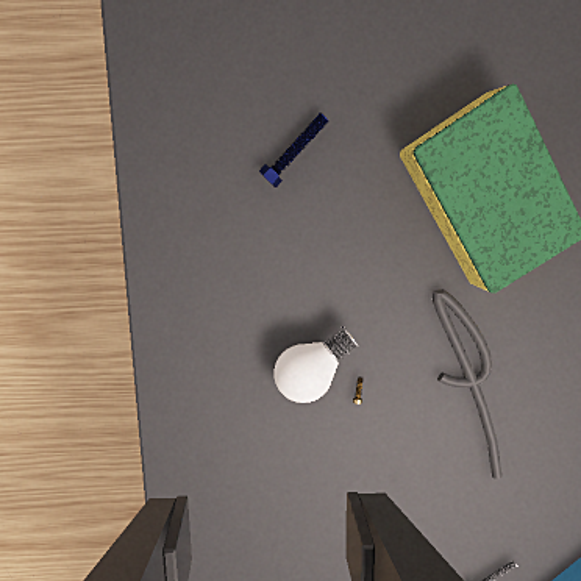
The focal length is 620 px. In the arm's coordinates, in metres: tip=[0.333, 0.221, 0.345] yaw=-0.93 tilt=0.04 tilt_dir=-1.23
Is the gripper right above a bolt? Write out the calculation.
Bolt: pixel (292, 150)
Going straight down, the gripper lands at: (243, 293)
Gap right in the image ≈ 0.032 m
Gap up in the image ≈ 0.086 m
Image right, in the arm's axes = (cos(yaw), sin(yaw)) = (cos(-0.93), sin(-0.93)) = (0.598, -0.802)
Image up, in the arm's axes = (-sin(yaw), cos(yaw)) = (0.802, 0.598)
Move = gap right × image right + gap up × image up = 0.032 × (0.598, -0.802) + 0.086 × (0.802, 0.598) = (0.088, 0.026) m
Goal = tip + move = (0.333, 0.221) + (0.088, 0.026) = (0.421, 0.247) m
Distance to move = √(0.088² + 0.026²) = 0.092 m
Lined up (within 0.02 m)? 0.092 ≥ 0.02, so no
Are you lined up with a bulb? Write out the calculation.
Bulb: pixel (311, 367)
Going straight down, the gripper lands at: (243, 293)
Gap right in the image ≈ 0.040 m
Gap up in the image ≈ -0.041 m
Image right, in the arm's axes = (cos(yaw), sin(yaw)) = (cos(-0.93), sin(-0.93)) = (0.598, -0.802)
Image up, in the arm's axes = (-sin(yaw), cos(yaw)) = (0.802, 0.598)
Move = gap right × image right + gap up × image up = 0.040 × (0.598, -0.802) + (-0.041) × (0.802, 0.598) = (-0.009, -0.057) m
Goal = tip + move = (0.333, 0.221) + (-0.009, -0.057) = (0.324, 0.164) m
Distance to move = √((-0.009)² + (-0.057)²) = 0.058 m
Lined up (within 0.02 m)? 0.058 ≥ 0.02, so no
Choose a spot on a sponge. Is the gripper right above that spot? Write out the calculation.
Sponge: pixel (494, 189)
Going straight down, the gripper lands at: (243, 293)
Gap right in the image ≈ 0.144 m
Gap up in the image ≈ 0.061 m
Image right, in the arm's axes = (cos(yaw), sin(yaw)) = (cos(-0.93), sin(-0.93)) = (0.598, -0.802)
Image up, in the arm's axes = (-sin(yaw), cos(yaw)) = (0.802, 0.598)
Move = gap right × image right + gap up × image up = 0.144 × (0.598, -0.802) + 0.061 × (0.802, 0.598) = (0.135, -0.079) m
Goal = tip + move = (0.333, 0.221) + (0.135, -0.079) = (0.468, 0.142) m
Distance to move = √(0.135² + (-0.079)²) = 0.156 m
Lined up (within 0.02 m)? 0.156 ≥ 0.02, so no
